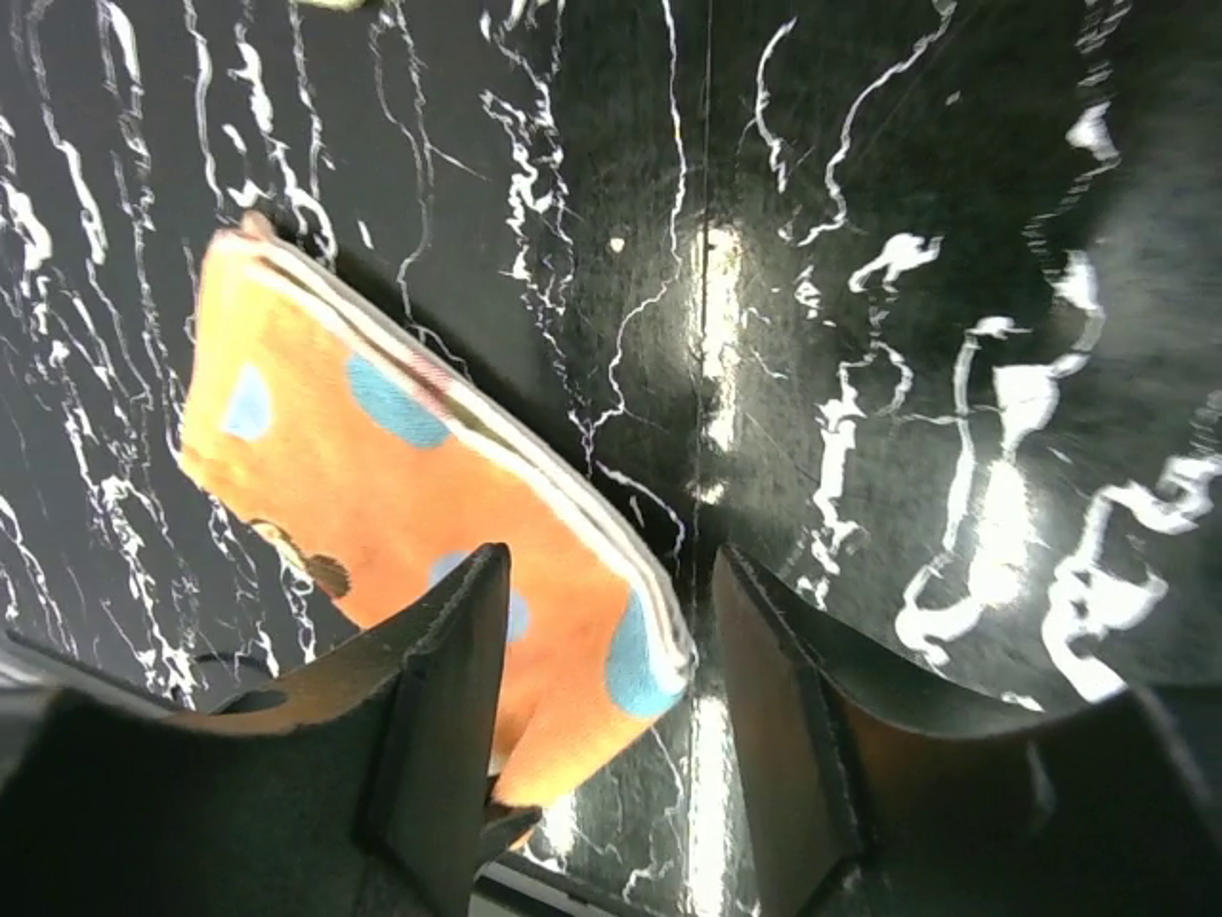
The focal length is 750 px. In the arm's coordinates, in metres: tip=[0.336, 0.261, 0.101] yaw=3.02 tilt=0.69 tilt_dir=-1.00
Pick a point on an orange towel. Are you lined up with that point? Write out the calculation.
Orange towel: at (363, 457)
Going straight down, the gripper lands at: (760, 431)
Error right in the picture ≈ -0.148 m
Error up in the picture ≈ -0.025 m
Picture right, in the arm's axes = (cos(yaw), sin(yaw)) = (cos(3.02), sin(3.02)) = (-0.993, 0.121)
Picture up, in the arm's axes = (-sin(yaw), cos(yaw)) = (-0.121, -0.993)
Move = error right × picture right + error up × picture up = -0.148 × (-0.993, 0.121) + (-0.025) × (-0.121, -0.993) = (0.150, 0.007) m
Goal = tip + move = (0.336, 0.261) + (0.150, 0.007) = (0.486, 0.268) m
Distance to move = √(0.150² + 0.007²) = 0.150 m
Lined up (within 0.02 m)? 0.150 ≥ 0.02, so no
